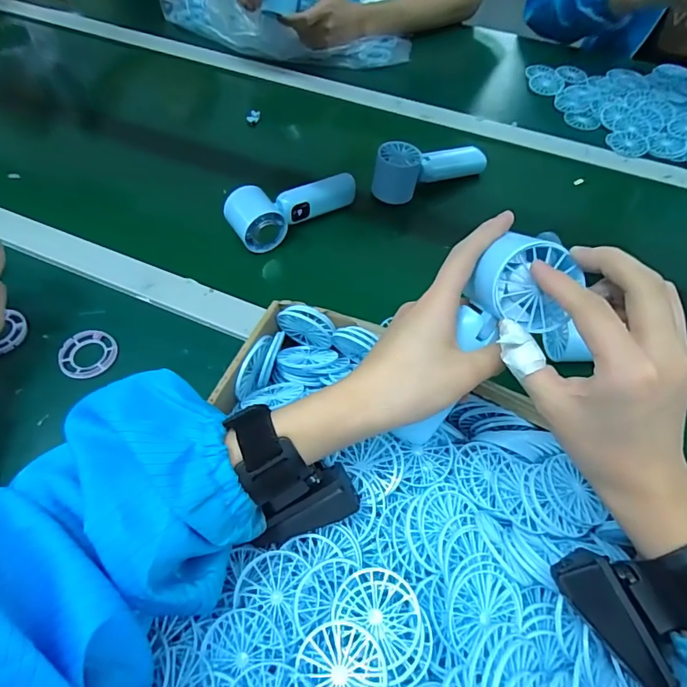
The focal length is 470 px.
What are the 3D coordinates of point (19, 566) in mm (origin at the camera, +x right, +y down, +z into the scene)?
(-145, 100, 210)

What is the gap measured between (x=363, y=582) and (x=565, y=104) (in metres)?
0.743

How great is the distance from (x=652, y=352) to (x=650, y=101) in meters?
0.668

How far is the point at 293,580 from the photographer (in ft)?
0.956

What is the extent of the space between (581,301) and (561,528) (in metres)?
0.167

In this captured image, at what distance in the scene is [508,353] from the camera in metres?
0.270

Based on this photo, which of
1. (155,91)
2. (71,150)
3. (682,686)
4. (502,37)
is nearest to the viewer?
(682,686)

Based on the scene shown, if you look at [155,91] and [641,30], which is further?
[155,91]

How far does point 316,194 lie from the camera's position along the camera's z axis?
1.819ft

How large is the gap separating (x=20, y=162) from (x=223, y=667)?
3.497ft

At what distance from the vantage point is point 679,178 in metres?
0.618

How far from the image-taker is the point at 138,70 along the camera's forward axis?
1100 mm

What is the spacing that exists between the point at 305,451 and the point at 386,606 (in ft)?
0.345

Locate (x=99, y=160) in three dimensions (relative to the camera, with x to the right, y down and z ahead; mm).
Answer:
(-545, -410, 1049)

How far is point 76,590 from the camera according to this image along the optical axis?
0.694ft

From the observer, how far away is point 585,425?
24.7cm

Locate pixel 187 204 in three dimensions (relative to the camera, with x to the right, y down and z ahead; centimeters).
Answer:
(-39.9, -35.7, 120.1)

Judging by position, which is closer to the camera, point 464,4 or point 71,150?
point 464,4

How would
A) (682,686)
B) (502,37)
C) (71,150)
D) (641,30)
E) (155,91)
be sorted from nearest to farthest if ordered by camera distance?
1. (682,686)
2. (641,30)
3. (502,37)
4. (71,150)
5. (155,91)

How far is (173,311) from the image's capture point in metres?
0.493

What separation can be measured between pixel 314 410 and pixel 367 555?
0.369 ft

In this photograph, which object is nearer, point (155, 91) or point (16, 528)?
point (16, 528)

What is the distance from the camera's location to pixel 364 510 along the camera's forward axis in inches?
12.64
